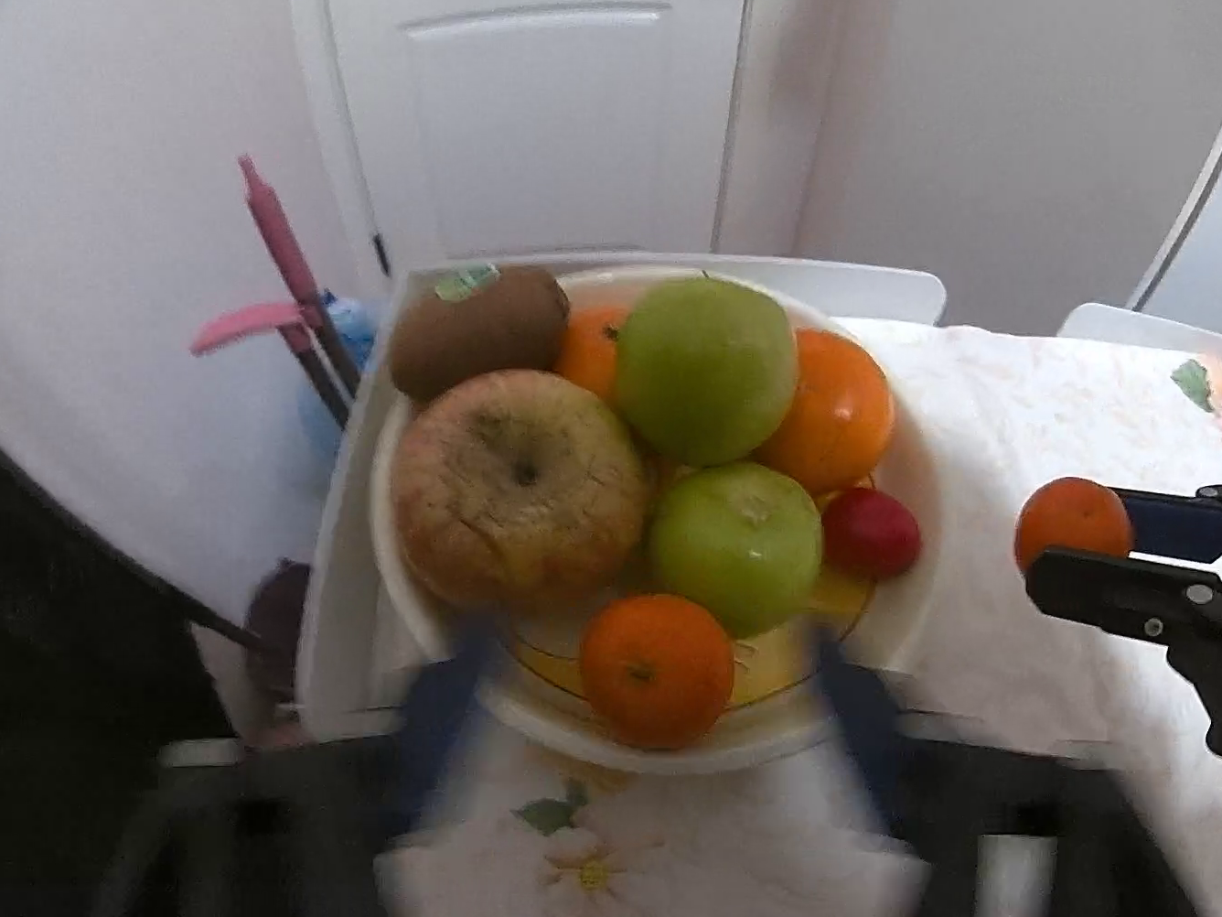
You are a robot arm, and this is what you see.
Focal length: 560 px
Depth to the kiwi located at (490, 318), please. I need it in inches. 6.4
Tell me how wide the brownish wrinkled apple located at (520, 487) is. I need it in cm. 6.7
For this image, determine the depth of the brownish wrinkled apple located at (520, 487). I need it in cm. 13.7
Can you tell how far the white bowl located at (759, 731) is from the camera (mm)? 138
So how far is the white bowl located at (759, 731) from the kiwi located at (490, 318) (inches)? 5.6
